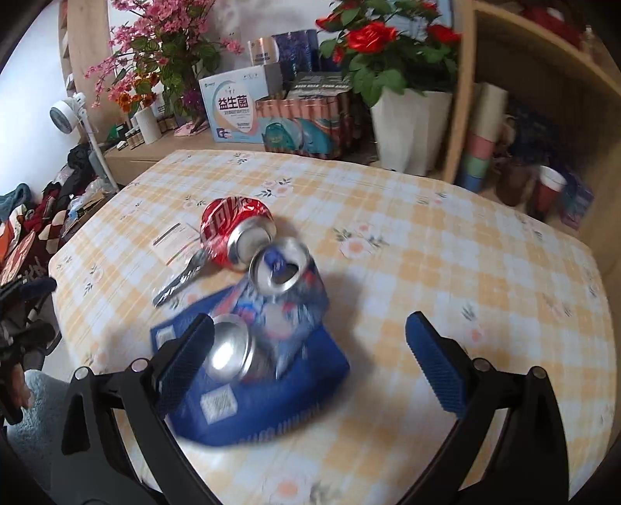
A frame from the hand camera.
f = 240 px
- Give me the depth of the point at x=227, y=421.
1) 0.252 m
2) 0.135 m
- 2
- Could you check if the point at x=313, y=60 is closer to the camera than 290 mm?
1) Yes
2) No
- 2
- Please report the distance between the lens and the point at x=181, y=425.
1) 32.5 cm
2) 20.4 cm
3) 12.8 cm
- 3
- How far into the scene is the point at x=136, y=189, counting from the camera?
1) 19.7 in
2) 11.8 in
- 1
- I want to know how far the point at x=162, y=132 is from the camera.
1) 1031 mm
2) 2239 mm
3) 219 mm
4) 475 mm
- 1
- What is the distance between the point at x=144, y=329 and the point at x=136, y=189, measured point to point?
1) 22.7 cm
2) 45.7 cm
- 2
